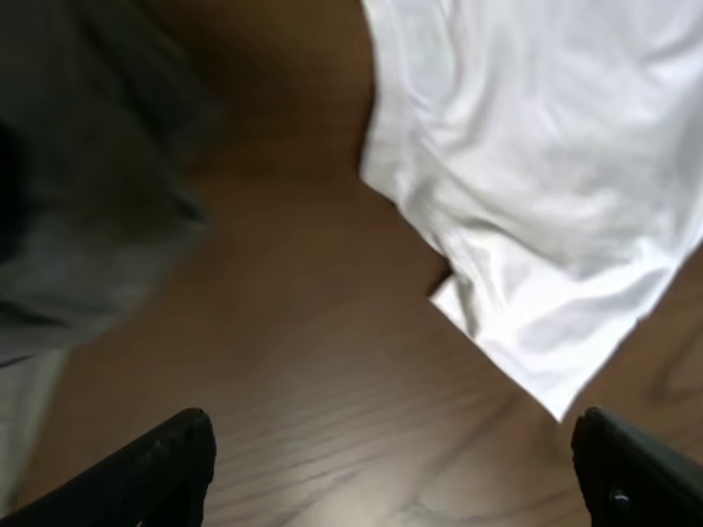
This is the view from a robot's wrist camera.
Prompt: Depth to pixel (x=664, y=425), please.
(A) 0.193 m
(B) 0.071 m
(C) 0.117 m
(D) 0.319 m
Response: (D)

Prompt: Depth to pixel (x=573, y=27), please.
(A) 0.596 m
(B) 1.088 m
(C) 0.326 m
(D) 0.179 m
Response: (C)

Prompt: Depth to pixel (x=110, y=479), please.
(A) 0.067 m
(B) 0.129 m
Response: (A)

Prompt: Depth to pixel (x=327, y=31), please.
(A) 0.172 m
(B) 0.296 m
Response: (B)

